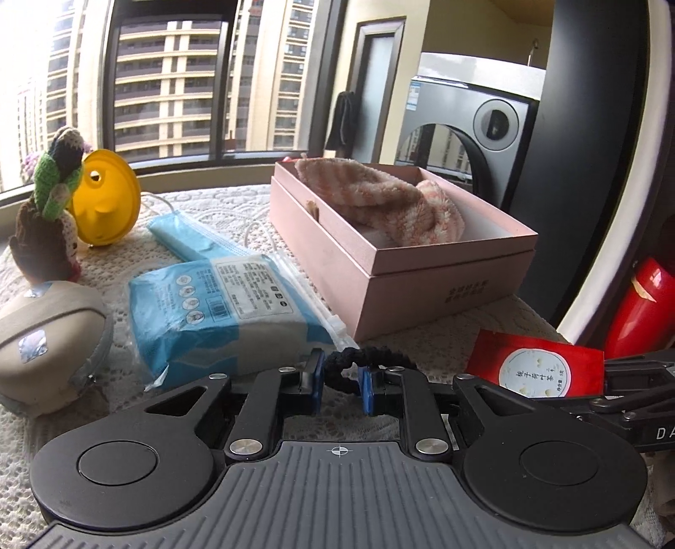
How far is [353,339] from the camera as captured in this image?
207mm

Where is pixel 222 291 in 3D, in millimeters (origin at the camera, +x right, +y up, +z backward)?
(-63, -7, -163)

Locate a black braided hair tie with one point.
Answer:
(373,355)

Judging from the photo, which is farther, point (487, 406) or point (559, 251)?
point (559, 251)

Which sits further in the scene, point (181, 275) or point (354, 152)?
point (354, 152)

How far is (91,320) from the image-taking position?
13.5cm

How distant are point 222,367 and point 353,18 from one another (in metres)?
2.112

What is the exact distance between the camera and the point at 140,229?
0.946 ft

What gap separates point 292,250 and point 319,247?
0.059 m

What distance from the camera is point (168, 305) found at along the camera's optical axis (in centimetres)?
15.2

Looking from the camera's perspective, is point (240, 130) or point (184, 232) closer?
point (184, 232)

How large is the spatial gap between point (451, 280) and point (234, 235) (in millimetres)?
211

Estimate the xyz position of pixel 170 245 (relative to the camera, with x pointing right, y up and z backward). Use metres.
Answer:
(-0.155, 0.030, -0.261)

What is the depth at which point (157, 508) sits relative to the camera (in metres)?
0.037

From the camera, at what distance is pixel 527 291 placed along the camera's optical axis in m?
0.946

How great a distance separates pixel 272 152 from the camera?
76.19 inches

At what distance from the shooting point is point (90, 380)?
11.9cm

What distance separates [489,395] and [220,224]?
0.310 m
